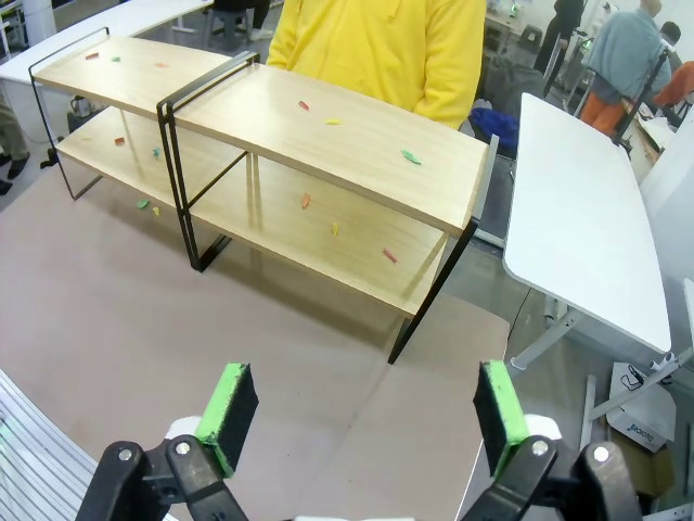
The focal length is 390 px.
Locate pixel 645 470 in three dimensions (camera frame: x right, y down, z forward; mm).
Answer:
(1373, 944, 1295)

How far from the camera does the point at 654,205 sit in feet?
3.728

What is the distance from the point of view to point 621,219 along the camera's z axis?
3.497ft

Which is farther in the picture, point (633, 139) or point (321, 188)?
point (633, 139)

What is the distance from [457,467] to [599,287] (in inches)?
23.55

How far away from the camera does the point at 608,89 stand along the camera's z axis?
218.2 centimetres

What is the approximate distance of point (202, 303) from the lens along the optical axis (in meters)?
0.670

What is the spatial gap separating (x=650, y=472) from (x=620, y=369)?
556 millimetres

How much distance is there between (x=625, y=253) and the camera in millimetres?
950

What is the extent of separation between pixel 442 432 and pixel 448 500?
0.111 meters

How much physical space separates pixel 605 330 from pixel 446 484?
1.481 m

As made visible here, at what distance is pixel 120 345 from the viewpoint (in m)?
0.589

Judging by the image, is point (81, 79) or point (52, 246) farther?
point (52, 246)

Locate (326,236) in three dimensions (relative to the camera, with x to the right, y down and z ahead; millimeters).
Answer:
(-40, -52, 623)

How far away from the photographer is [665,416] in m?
1.358

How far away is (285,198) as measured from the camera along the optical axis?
66.9 centimetres

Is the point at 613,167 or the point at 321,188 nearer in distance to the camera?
the point at 321,188

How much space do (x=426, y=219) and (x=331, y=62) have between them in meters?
0.477

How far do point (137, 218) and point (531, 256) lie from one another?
90.3 centimetres

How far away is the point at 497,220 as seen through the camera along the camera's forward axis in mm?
1882

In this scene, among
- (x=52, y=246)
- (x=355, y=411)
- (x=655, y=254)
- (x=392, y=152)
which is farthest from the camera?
(x=655, y=254)

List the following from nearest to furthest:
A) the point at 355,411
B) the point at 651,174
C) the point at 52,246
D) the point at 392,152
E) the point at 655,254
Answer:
the point at 392,152
the point at 355,411
the point at 52,246
the point at 655,254
the point at 651,174

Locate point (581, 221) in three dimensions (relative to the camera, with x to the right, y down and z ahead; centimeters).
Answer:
(66.1, -13.4, 99.7)
